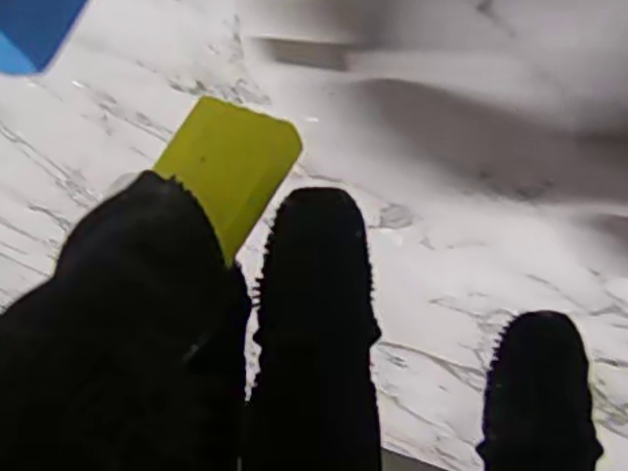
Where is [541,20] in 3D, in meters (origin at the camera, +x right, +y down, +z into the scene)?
(0.031, -0.029, 0.102)

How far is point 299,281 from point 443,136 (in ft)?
0.145

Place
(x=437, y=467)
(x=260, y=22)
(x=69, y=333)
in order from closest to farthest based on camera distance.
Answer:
(x=69, y=333) → (x=260, y=22) → (x=437, y=467)

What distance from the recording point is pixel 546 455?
0.130 metres

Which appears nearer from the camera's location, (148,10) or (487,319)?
(148,10)

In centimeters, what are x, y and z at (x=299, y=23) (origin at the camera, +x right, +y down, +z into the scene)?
(-0.2, -3.4, 12.3)

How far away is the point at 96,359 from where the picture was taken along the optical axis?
7.1 cm

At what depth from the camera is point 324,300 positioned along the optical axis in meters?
0.110

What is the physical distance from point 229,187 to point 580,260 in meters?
0.081

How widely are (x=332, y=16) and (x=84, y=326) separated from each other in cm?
6.7

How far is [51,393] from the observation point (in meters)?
0.067

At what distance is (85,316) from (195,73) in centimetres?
8.7

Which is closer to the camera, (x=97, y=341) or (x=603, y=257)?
(x=97, y=341)

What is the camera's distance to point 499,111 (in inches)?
4.86

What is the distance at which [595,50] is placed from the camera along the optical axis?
10.3cm

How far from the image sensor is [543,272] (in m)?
0.169

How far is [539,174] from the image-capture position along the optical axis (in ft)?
0.443

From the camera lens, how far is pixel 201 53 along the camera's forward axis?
0.467ft

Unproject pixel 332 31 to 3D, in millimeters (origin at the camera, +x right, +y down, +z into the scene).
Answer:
(3, -33, 121)

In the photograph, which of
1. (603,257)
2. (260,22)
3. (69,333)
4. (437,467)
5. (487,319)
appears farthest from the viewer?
(437,467)

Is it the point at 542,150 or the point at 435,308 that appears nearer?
the point at 542,150

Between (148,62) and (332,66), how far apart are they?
4.5 cm
